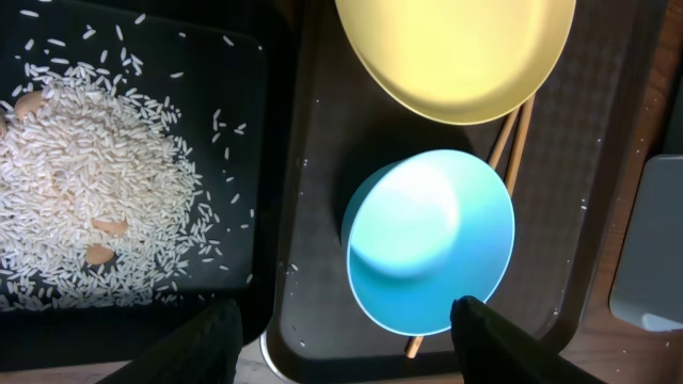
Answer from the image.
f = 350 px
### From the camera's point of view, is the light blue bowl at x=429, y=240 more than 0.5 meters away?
no

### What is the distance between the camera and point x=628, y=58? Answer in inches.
11.9 inches

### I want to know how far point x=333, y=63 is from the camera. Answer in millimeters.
221 millimeters

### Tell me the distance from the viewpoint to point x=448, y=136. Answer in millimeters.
258 millimeters

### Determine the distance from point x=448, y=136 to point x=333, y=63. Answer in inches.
4.0 inches

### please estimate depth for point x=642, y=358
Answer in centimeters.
40.2 centimeters

